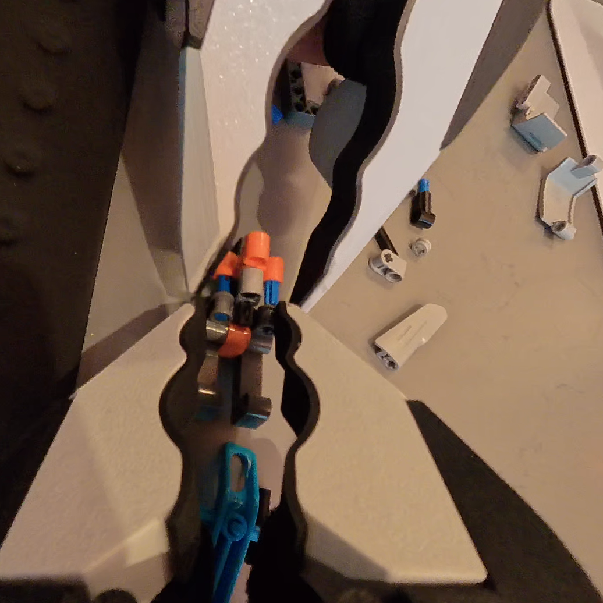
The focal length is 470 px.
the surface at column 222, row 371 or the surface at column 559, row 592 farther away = surface at column 222, row 371
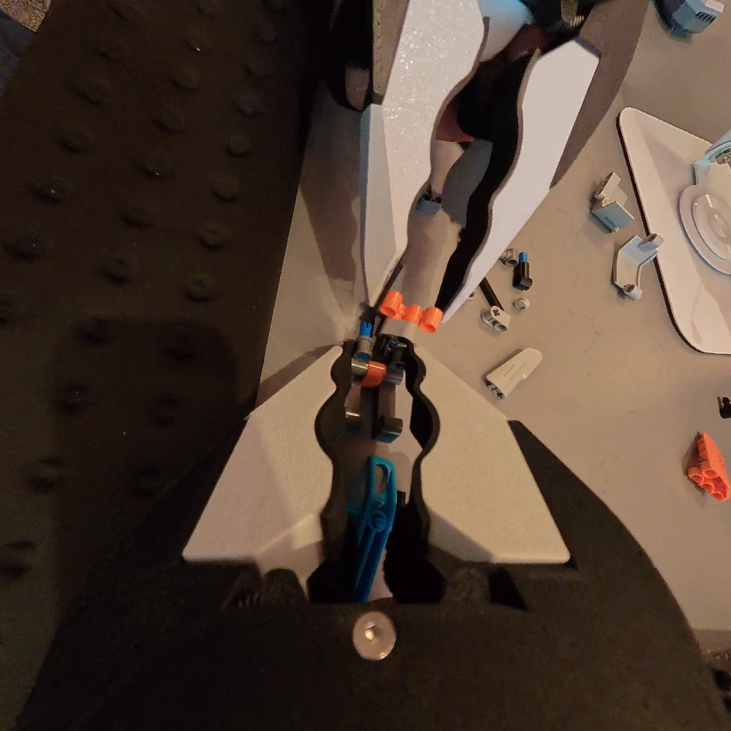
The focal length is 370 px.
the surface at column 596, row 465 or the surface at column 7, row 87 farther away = surface at column 596, row 465
